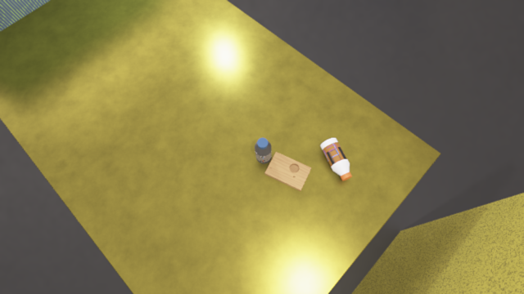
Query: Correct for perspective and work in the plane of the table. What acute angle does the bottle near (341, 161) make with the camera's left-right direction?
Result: about 69°
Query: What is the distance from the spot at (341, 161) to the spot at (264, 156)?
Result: about 22.1 centimeters
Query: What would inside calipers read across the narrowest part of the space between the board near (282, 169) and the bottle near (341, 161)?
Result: about 5.4 centimeters
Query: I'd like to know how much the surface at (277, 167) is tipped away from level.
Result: about 0°
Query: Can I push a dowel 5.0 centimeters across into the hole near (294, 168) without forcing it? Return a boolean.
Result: false
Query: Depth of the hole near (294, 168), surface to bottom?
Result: about 1.2 centimeters
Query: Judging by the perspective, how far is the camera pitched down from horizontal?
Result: about 67°
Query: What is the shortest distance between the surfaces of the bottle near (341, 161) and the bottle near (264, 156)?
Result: about 15.2 centimeters
